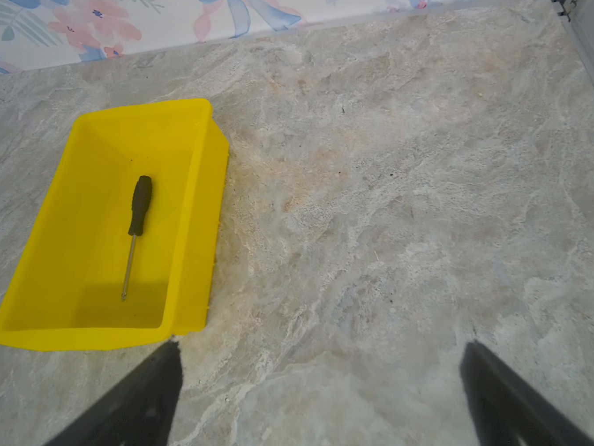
For the fingers to line up with the screwdriver, the hand should shift 0.225 m to the left.
In this image, the depth of the screwdriver is roughly 0.376 m.
